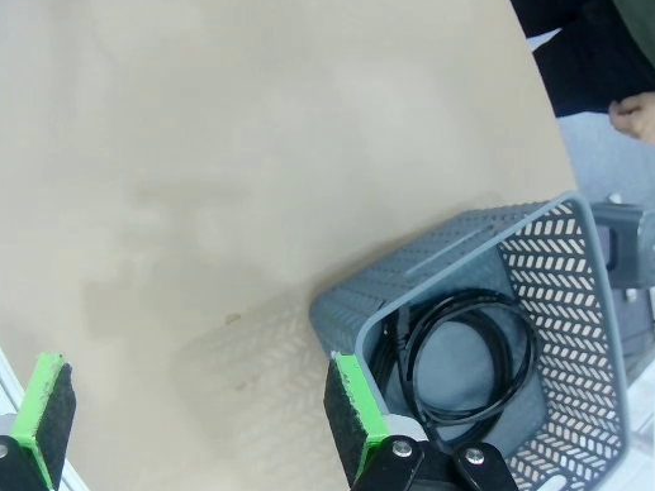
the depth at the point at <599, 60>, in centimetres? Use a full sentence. The point at <599, 60> appears at a camera distance of 58.9 centimetres.
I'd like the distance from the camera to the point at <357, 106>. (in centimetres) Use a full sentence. From the viewpoint of this photo, the point at <357, 106> is 37.9 centimetres away.
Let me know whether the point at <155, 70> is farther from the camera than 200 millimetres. Yes.
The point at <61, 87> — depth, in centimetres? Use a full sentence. The depth of the point at <61, 87> is 30.4 centimetres.
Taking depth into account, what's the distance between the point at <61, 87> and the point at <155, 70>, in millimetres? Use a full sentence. A string stretched from the point at <61, 87> to the point at <155, 70> would measure 78 millimetres.
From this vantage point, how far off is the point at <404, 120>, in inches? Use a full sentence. The point at <404, 120> has a depth from the camera of 15.5 inches.
